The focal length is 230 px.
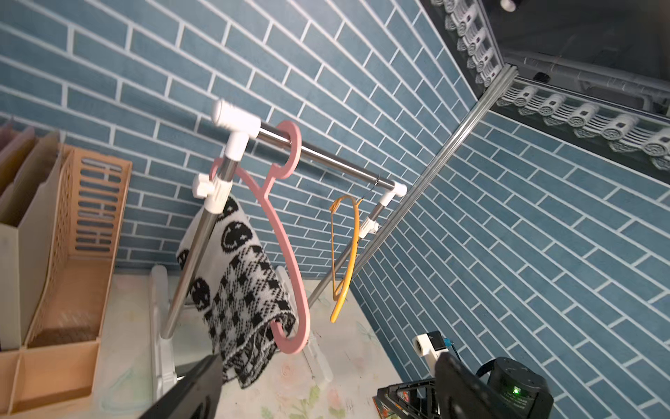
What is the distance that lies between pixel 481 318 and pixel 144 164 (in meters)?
0.955

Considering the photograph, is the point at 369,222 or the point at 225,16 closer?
the point at 225,16

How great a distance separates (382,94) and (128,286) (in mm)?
767

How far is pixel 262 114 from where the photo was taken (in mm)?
510

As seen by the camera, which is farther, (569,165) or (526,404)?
(569,165)

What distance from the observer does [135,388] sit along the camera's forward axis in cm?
42.8

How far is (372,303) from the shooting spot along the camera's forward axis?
1.023 m

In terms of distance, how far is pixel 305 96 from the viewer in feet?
1.733

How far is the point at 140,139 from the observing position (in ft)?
1.457

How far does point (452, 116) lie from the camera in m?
0.795

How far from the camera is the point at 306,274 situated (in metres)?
0.941

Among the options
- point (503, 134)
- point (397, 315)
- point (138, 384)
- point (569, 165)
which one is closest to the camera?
point (138, 384)

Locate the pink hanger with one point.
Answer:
(286, 254)

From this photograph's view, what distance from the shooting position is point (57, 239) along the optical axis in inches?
16.01

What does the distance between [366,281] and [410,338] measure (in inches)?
11.05

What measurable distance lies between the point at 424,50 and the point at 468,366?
855 millimetres

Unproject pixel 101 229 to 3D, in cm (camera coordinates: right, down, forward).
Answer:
(-49.6, 1.0, 51.0)

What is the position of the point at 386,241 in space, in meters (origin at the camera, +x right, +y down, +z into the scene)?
(0.255, 0.075, 1.016)
